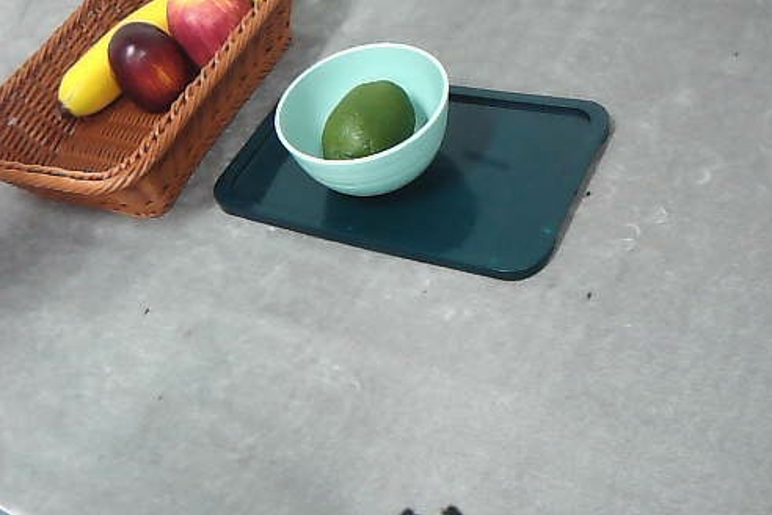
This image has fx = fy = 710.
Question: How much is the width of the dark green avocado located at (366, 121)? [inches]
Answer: 2.5 in

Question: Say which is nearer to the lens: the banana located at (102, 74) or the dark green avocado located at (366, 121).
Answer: The dark green avocado

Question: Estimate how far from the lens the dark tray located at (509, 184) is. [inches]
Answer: 19.2 in

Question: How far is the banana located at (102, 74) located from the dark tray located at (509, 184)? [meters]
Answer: 0.353 m

